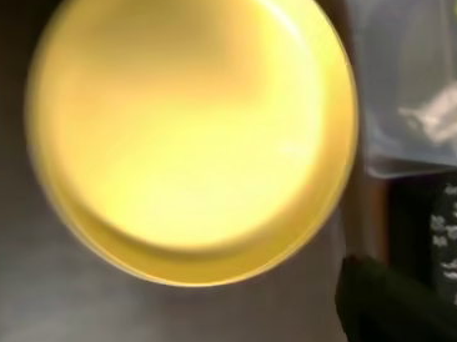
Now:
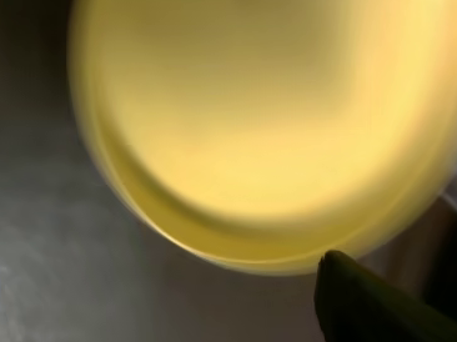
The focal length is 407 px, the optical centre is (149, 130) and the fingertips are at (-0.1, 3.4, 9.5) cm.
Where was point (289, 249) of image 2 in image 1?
[261, 256]
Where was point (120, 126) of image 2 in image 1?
[84, 198]
